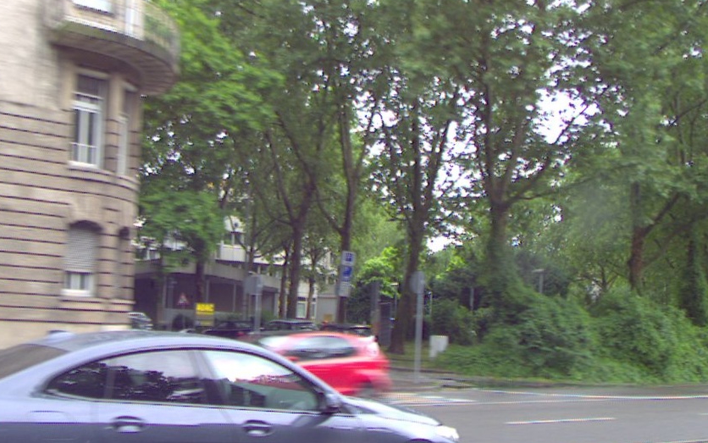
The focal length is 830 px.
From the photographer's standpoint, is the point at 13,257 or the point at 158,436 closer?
the point at 158,436

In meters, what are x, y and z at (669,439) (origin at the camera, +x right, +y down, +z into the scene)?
(4.35, 2.98, 12.46)

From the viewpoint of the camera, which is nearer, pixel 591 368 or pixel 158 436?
pixel 158 436

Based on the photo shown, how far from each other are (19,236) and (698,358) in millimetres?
28201

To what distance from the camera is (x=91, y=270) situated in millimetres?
19864

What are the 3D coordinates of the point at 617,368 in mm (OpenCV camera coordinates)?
(9500, 5331, 32649)

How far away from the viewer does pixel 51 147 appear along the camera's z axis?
19.0 metres

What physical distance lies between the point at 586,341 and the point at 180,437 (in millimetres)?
30679

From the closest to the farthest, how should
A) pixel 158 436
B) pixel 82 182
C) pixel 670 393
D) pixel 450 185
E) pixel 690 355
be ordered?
pixel 158 436, pixel 82 182, pixel 670 393, pixel 690 355, pixel 450 185

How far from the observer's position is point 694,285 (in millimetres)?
45509

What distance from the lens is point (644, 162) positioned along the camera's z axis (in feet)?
111

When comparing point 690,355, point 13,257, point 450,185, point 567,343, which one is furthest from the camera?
point 450,185

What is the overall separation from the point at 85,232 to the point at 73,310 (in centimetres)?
193

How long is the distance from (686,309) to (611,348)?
43.5 feet

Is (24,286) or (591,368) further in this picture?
(591,368)

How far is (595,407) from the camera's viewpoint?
684 inches

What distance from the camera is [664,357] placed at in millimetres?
34375

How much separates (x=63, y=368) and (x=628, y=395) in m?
18.5

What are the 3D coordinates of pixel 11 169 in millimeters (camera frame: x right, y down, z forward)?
(-7856, -1219, 18390)

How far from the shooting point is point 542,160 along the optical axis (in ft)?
106

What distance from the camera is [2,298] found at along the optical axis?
18.0 meters

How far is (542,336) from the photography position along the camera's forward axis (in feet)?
104

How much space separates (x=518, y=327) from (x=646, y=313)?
6.07m
